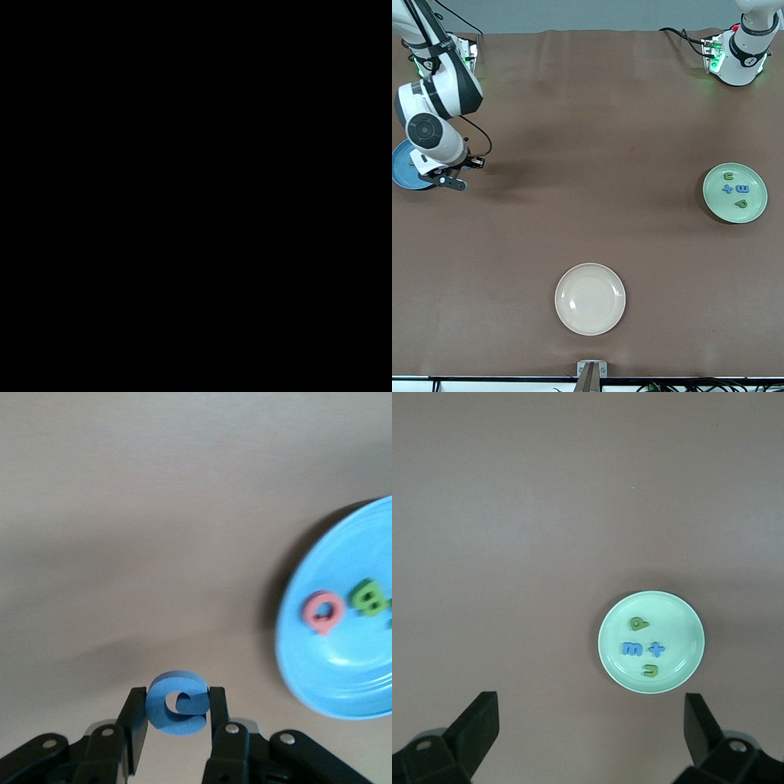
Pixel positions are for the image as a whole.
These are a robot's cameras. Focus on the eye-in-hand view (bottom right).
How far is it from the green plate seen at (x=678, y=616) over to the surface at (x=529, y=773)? 44.7 cm.
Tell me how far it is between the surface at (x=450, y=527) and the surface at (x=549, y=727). 43.6 cm.
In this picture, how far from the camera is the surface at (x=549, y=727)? 64.6 cm.
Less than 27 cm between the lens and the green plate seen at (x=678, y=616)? No.
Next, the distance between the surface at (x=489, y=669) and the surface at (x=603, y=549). 32.7 cm.
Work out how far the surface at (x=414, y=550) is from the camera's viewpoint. 61.5 cm.
